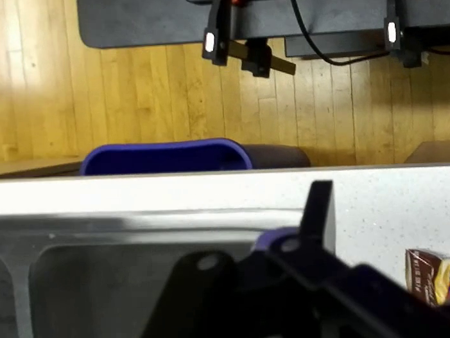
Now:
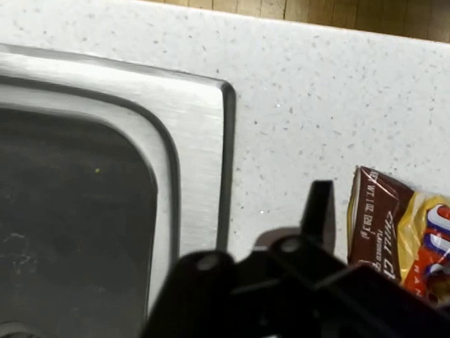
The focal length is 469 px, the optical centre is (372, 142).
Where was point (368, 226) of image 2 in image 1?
[418, 284]
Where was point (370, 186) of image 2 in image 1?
[415, 260]
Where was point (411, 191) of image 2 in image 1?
[439, 260]
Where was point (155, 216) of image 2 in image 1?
hidden
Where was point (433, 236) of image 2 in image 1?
out of view
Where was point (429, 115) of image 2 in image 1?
[445, 210]
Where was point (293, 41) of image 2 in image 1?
[358, 180]
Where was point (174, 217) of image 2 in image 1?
hidden
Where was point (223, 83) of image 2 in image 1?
hidden
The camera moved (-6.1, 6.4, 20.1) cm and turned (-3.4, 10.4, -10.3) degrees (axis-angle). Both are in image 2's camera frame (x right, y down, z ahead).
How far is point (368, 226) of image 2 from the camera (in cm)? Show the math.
In image 1: (418, 284)
Lens distortion: small
Corrected for the turn = (418, 284) rotated by (3.4, -10.4, 10.3) degrees = (310, 253)
Parallax in x = 310 - 368 = -58 px
Pixels from centre = 310 - 372 = -62 px
Depth = (focal length * move right - pixels from centre * move ahead) / parallax = (469 * (-6.1) - (-62) * 20.1) / (-58) = (-2860.9 - (-1246.2)) / (-58) = -1614.7 / (-58) = 27.8 cm
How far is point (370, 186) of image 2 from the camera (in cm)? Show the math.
In image 1: (415, 260)
Lens distortion: small
Corrected for the turn = (415, 260) rotated by (3.4, -10.4, 10.3) degrees = (311, 229)
Parallax in x = 311 - 370 = -59 px
Pixels from centre = 311 - 372 = -61 px
Depth = (focal length * move right - pixels from centre * move ahead) / parallax = (469 * (-6.1) - (-61) * 20.1) / (-59) = (-2860.9 - (-1226.1)) / (-59) = -1634.8 / (-59) = 27.7 cm
